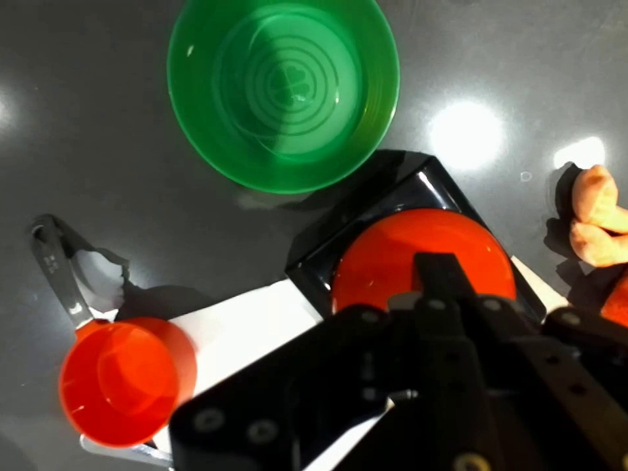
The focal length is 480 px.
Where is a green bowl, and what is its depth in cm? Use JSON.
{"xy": [286, 86], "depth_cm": 29.1}
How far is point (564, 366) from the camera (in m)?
0.095
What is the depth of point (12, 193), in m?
0.302
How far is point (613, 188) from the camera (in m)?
0.284
